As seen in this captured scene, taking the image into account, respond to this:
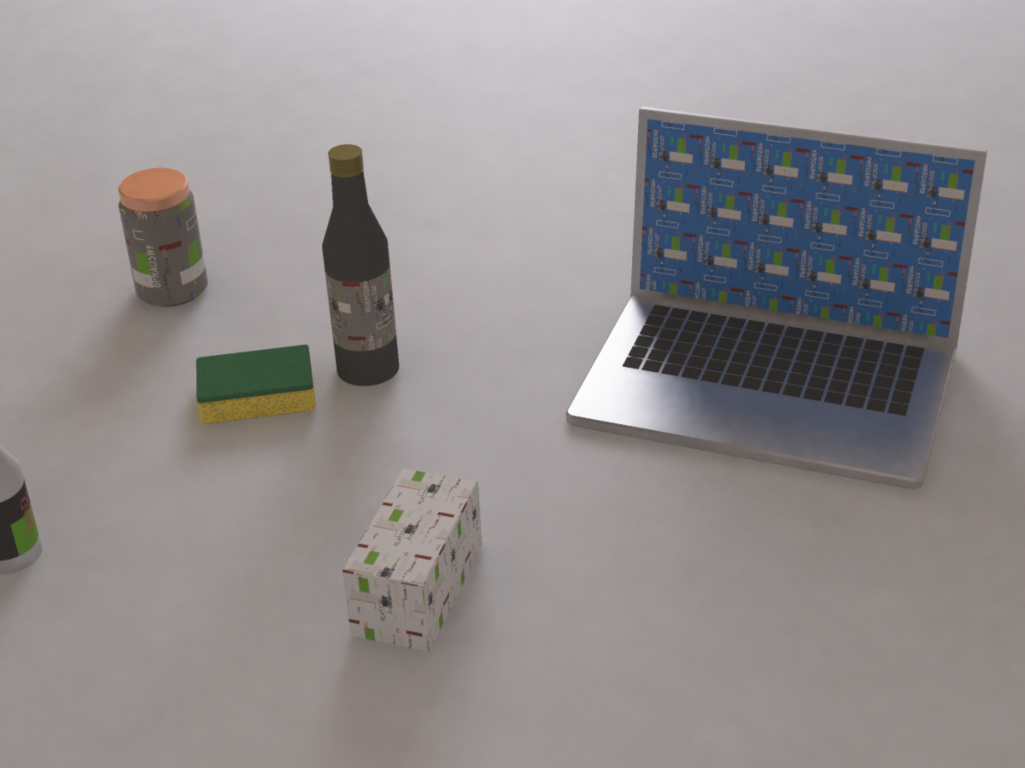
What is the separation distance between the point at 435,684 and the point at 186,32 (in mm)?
1305

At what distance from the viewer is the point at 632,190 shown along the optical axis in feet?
6.02

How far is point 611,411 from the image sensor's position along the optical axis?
1.48 metres

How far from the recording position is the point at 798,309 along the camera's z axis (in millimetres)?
1578

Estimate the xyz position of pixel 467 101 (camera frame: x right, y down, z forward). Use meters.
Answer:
(-0.056, -0.351, 2.036)

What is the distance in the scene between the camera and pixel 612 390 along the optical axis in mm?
1503

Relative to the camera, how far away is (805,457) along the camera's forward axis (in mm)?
1411

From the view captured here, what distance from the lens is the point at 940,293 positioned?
152.0 centimetres

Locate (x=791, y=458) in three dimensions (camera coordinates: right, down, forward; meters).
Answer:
(0.241, 0.065, 1.414)

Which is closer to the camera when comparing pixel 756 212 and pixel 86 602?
pixel 86 602

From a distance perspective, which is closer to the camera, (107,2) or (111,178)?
(111,178)

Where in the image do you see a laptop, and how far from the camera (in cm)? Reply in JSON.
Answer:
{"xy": [789, 295], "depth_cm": 157.4}

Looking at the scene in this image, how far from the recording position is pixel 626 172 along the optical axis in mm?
1870

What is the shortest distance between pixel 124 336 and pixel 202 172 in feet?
1.13

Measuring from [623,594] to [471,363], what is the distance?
352 mm

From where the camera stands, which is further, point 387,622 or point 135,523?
point 135,523

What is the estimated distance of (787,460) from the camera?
1.42m

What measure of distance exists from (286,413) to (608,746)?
497 mm

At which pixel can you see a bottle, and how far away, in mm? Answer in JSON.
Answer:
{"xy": [358, 277], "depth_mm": 1474}
